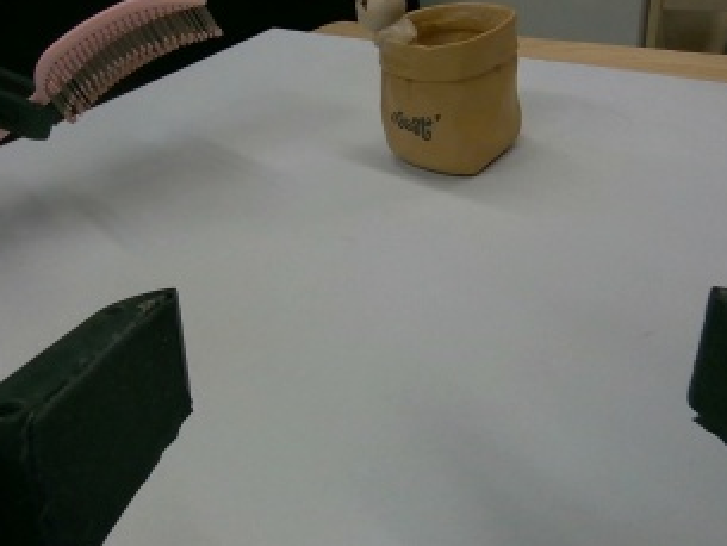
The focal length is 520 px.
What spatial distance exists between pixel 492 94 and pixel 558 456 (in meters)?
0.191

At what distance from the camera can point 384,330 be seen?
0.224m

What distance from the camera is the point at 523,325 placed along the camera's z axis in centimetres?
20.8

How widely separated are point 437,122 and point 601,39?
1317mm

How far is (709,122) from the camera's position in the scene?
0.948 ft

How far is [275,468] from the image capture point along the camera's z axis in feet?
0.606

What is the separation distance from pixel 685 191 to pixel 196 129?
38.0 centimetres

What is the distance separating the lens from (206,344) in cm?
24.3

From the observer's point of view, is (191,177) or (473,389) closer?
(473,389)

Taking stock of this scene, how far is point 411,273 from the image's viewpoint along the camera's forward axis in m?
0.248

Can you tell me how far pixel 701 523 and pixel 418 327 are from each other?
11.7cm

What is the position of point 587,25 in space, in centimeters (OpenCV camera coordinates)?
(59.7, -66.0, 134.0)

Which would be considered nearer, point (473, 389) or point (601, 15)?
point (473, 389)

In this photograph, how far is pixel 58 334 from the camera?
0.274 m

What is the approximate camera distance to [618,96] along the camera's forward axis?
1.103 ft

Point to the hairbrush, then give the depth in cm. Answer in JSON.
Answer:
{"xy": [125, 41], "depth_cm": 32.3}

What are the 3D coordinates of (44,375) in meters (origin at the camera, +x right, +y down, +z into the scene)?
(-0.039, 0.013, 0.066)

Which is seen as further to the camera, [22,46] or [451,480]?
[22,46]
